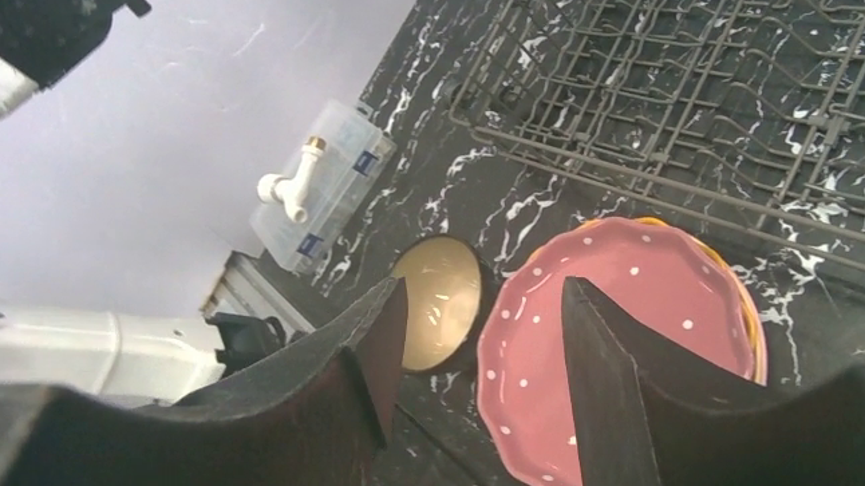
The fingertips would draw even with the pink dotted plate @ x=646, y=264 after a forward move of 15.5 centimetres.
